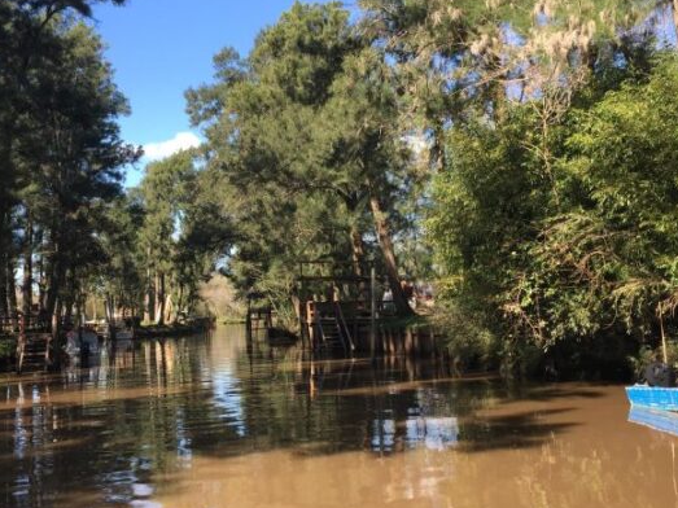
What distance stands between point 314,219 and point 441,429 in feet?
79.4

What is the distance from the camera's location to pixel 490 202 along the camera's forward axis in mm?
15375

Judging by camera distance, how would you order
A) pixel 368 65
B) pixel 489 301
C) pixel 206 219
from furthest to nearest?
1. pixel 206 219
2. pixel 368 65
3. pixel 489 301

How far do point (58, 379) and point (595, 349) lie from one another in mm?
15304

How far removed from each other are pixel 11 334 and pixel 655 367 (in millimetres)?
21438

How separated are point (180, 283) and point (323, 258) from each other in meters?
31.8

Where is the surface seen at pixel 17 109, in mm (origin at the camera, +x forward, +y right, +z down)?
(19974, -8687, -3912)

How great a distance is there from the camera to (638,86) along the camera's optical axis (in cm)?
1354

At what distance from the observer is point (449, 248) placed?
1629 centimetres

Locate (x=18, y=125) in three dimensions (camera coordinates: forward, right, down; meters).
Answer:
(25.54, -11.06, -4.46)

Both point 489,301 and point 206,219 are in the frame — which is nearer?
point 489,301

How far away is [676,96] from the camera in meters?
12.0

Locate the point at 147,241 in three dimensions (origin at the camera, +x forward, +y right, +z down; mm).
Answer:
(62676, -16067, -1033)

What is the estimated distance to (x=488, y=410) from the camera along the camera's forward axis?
44.9 ft

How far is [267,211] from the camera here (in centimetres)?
3591

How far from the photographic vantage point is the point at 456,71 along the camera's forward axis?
1595 centimetres

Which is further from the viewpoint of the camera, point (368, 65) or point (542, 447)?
point (368, 65)

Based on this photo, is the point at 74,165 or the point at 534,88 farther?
the point at 74,165

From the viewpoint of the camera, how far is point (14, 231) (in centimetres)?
4033

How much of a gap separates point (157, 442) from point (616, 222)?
8726 mm

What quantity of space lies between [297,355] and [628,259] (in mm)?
18710

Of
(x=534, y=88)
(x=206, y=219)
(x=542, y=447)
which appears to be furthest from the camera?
(x=206, y=219)

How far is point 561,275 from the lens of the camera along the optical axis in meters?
15.0
